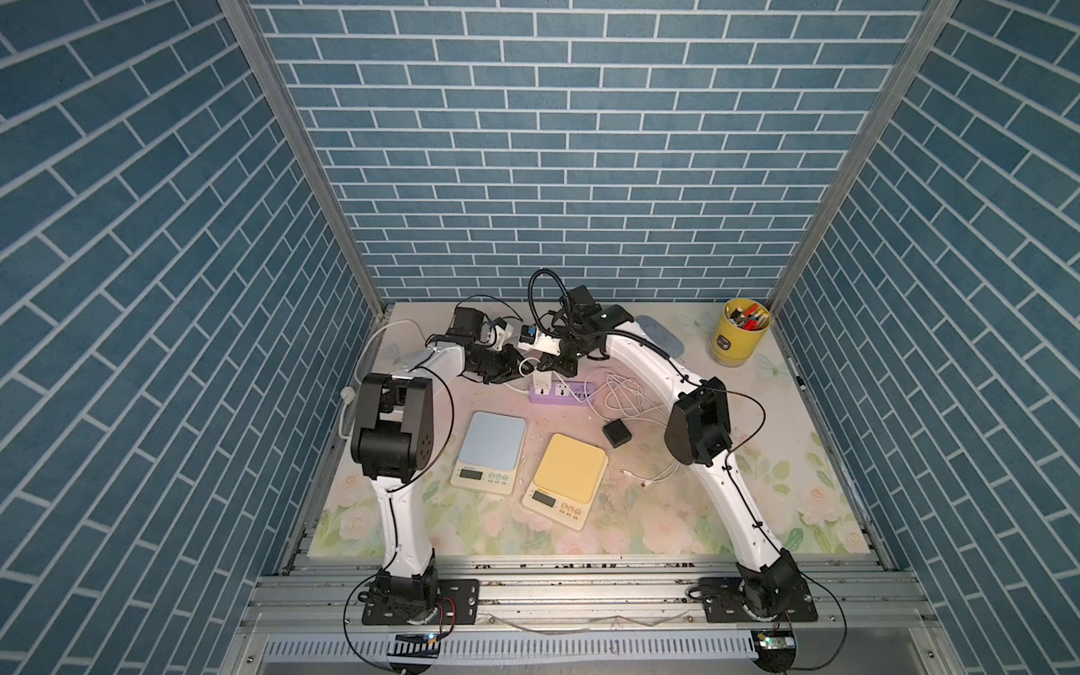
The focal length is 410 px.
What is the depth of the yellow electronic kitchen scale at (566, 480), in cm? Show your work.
Physical size ~ 13.6 cm
Edge pixels: (536, 468), (596, 492)
Size in pixels = sqrt((596 - 536)**2 + (492 - 468)**2) = 65 px
Depth = focal length * physical size / size in pixels = 410 * 13.6 / 65 = 85.8 cm
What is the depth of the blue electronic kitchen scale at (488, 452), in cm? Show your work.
Physical size ~ 17.1 cm
Edge pixels: (481, 491), (496, 413)
Size in pixels = sqrt((496 - 481)**2 + (491 - 413)**2) = 79 px
Depth = focal length * physical size / size in pixels = 410 * 17.1 / 79 = 88.7 cm
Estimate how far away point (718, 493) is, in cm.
65.9
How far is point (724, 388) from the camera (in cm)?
64.7
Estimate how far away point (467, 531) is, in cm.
83.5
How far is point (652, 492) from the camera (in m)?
0.888
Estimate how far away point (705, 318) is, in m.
1.224
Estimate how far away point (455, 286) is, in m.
1.226
